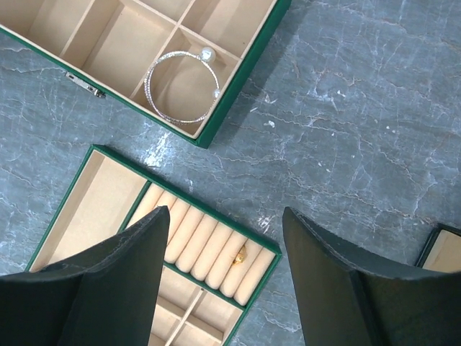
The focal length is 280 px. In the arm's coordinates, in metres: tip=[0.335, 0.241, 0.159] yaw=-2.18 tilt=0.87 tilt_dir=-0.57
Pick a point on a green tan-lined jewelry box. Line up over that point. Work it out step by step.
Green tan-lined jewelry box: at (108, 42)
Where the gripper would land: (233, 193)
Offset right in the picture ≈ -0.128 m
Offset up in the picture ≈ 0.157 m
Picture right, in the arm's axes = (cos(yaw), sin(yaw)) = (cos(-2.18), sin(-2.18)) = (-0.572, -0.820)
Picture up, in the arm's axes = (-sin(yaw), cos(yaw)) = (0.820, -0.572)
Move = offset right × picture right + offset up × picture up = -0.128 × (-0.572, -0.820) + 0.157 × (0.820, -0.572) = (0.202, 0.015) m
Goal = tip + move = (0.335, 0.241) + (0.202, 0.015) = (0.537, 0.256) m
Distance to move = √(0.202² + 0.015²) = 0.203 m
Lined up before moving (within 0.02 m)? 0.203 ≥ 0.02, so no
